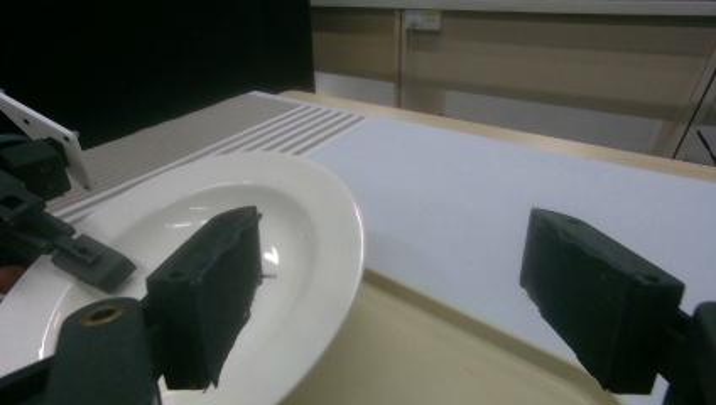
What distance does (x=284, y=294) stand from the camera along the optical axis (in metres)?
0.212

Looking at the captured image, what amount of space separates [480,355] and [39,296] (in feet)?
0.856

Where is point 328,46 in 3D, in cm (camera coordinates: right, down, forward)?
(-15.3, -82.1, 192.9)

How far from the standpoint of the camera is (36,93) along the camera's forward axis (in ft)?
1.756

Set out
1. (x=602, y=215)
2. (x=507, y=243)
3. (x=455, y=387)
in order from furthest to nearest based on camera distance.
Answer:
(x=602, y=215)
(x=507, y=243)
(x=455, y=387)

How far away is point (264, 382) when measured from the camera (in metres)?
0.149

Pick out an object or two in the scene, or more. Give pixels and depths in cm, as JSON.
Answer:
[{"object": "plate", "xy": [296, 220], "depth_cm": 24.7}]

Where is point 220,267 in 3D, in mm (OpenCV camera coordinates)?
(-27, 13, 73)

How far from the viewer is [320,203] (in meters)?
0.237

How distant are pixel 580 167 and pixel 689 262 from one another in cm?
15.7

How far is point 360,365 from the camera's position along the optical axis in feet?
0.730

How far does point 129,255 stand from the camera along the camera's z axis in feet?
0.814

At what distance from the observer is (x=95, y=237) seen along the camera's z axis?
244 millimetres

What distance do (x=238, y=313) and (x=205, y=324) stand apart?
0.015 metres

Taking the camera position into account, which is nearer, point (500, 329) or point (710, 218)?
point (500, 329)

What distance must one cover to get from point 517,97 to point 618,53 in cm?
38.1

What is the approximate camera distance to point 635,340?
0.066 meters

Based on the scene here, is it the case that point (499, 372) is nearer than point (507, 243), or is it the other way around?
point (499, 372)
